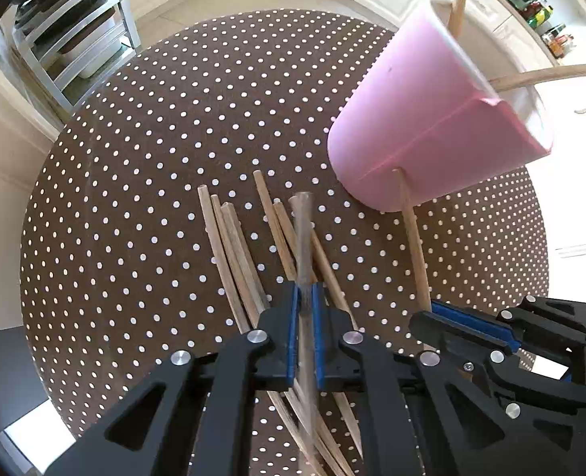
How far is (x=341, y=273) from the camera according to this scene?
150mm

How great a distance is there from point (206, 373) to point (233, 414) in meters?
0.026

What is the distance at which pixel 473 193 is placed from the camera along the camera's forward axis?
177 mm

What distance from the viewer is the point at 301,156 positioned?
155 mm

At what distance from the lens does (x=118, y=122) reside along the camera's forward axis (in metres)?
0.135

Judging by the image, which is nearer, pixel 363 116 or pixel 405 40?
pixel 405 40

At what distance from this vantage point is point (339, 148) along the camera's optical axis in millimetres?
142

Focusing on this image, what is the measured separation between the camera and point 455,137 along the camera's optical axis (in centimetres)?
7.3

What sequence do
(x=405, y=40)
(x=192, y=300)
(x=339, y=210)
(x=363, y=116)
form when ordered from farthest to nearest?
1. (x=339, y=210)
2. (x=192, y=300)
3. (x=363, y=116)
4. (x=405, y=40)

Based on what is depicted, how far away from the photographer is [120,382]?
115mm

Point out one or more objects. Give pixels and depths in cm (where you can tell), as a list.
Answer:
- grey chopstick (304,237)
- tabletop (115,181): 13.2 cm

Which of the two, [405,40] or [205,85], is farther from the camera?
[205,85]

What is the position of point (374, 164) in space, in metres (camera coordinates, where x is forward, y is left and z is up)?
(0.120, -0.042, 0.038)

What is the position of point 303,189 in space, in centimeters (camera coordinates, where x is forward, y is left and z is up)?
(15.3, -0.7, 3.1)

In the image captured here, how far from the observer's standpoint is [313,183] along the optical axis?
154mm

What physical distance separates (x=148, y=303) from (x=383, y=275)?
0.151 m

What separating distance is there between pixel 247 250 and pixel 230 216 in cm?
2.2

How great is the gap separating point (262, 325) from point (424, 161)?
0.098m
